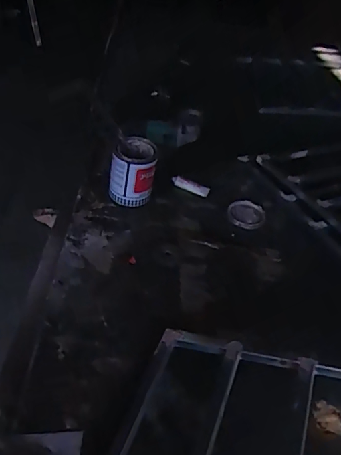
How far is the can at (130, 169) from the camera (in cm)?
102.0
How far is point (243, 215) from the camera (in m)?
1.036
